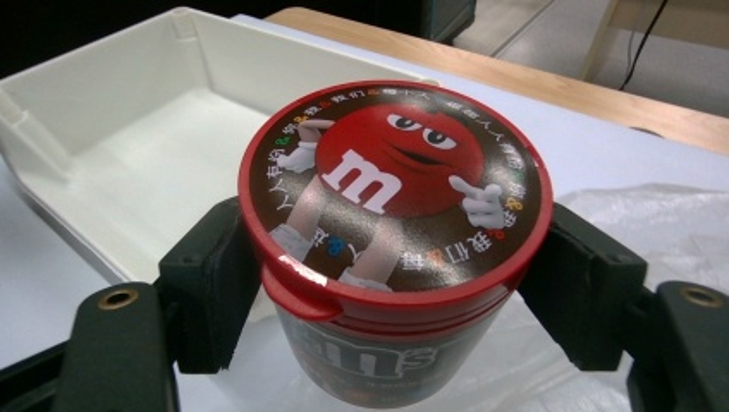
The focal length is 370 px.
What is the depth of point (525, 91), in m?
0.41
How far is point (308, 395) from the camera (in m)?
0.20
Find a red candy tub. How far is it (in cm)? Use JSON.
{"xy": [396, 189], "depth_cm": 7.8}
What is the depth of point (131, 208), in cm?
30.6
